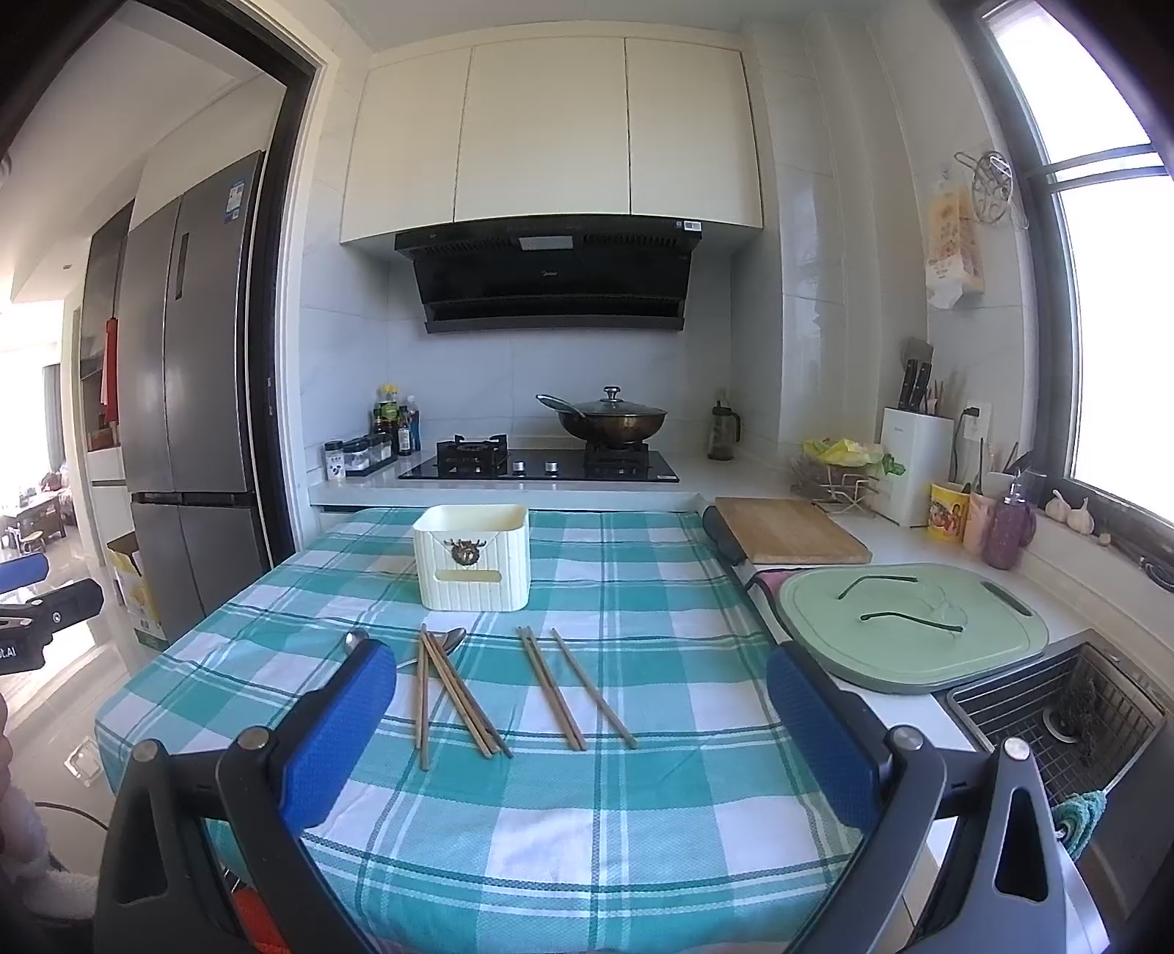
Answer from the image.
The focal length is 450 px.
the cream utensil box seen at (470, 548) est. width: 16 cm
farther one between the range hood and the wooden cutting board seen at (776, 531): the range hood
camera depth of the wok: 120 cm
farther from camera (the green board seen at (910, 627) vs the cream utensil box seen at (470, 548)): the cream utensil box
